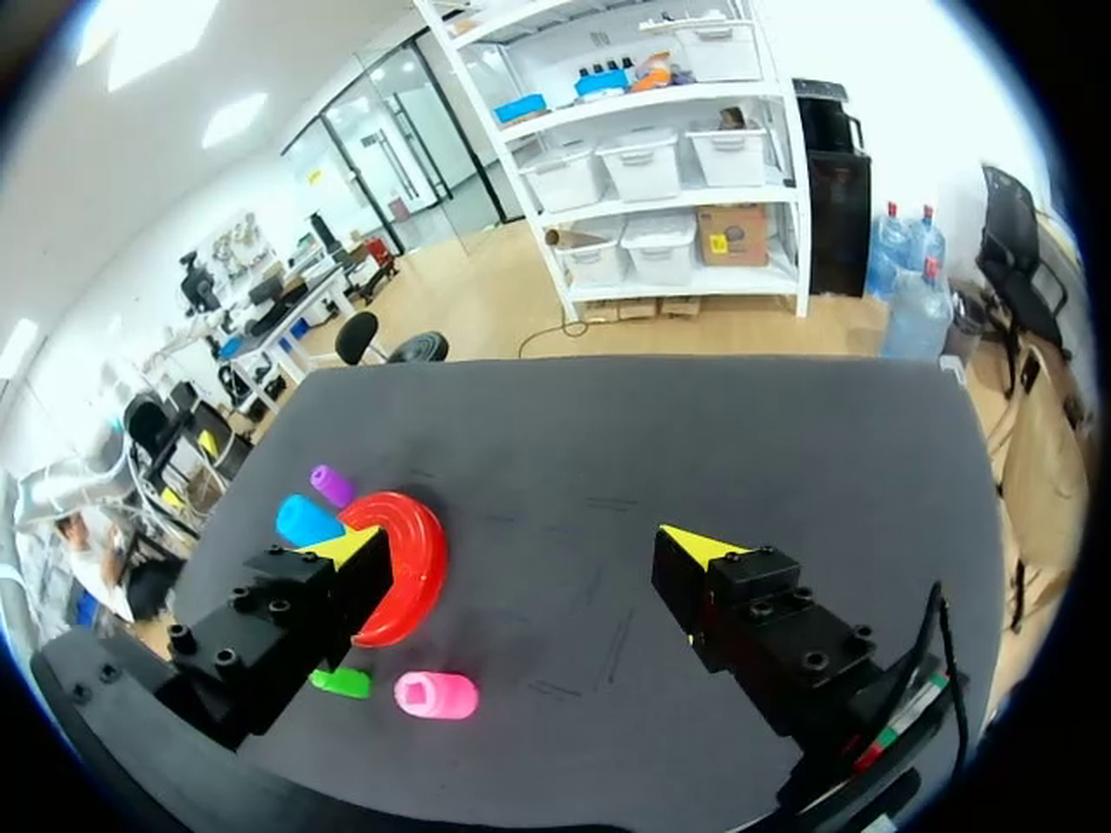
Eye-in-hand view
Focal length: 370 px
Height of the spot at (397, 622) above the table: 2.1 centimetres
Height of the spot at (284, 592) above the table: 23.0 centimetres
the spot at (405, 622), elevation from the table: 1.6 centimetres
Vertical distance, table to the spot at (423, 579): 2.0 centimetres
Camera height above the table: 27.4 centimetres
